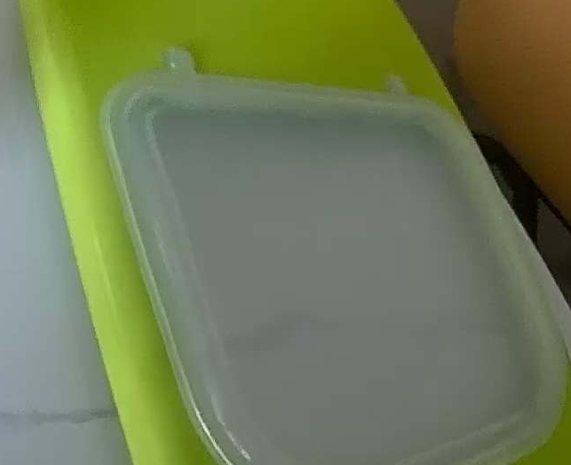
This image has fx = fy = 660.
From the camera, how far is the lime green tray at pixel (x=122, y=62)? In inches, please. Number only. 10.0
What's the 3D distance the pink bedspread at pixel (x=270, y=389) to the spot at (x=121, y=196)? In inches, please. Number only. can't see any pink bedspread
